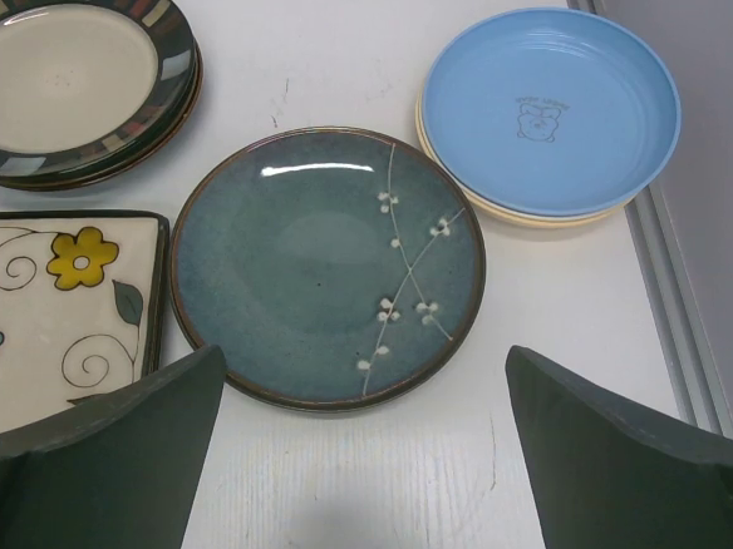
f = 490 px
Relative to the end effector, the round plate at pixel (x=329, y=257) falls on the left.
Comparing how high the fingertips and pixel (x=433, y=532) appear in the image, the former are higher.
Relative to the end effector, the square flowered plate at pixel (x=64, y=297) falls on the left.
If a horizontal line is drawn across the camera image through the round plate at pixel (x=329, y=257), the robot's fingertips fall below it.
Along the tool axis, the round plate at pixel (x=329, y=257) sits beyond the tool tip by 17.5 centimeters.
